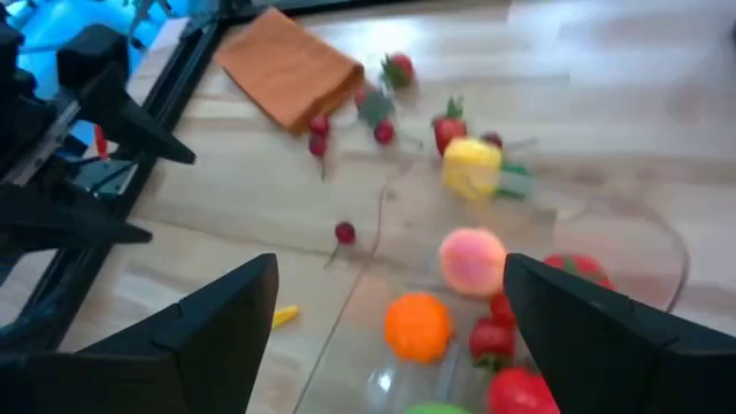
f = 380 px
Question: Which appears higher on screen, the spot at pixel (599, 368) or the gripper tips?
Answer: In the image, the gripper tips appear higher than the spot at pixel (599, 368).

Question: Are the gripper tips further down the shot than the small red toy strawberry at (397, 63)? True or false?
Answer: True.

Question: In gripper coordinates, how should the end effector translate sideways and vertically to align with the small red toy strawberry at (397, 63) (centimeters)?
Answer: It's 2.3cm to the right and 5.7cm up in the gripper's frame.

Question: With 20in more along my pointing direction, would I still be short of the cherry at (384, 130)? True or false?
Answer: false

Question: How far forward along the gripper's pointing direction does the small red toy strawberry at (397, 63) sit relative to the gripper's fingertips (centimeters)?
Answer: Something like 34.2cm.

